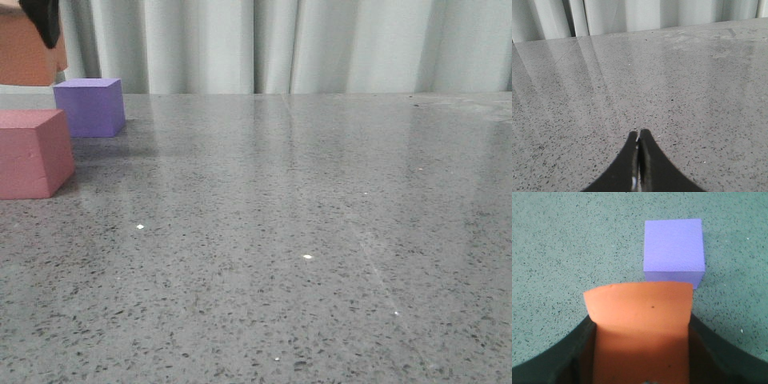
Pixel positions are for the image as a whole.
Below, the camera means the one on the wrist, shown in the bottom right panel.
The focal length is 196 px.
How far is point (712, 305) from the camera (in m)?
0.235
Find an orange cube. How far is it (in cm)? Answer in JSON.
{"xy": [640, 324], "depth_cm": 9.7}
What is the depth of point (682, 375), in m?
0.096
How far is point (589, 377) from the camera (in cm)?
9.1
